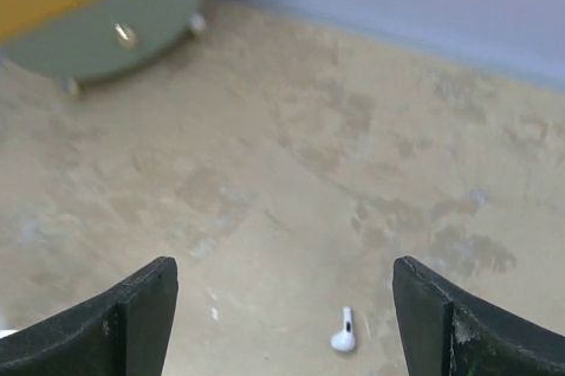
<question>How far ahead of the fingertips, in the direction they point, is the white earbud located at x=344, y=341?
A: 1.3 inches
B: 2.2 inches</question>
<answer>B</answer>
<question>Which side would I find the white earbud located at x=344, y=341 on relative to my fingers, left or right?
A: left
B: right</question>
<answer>B</answer>
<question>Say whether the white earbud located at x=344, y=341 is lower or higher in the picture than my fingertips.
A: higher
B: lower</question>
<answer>B</answer>
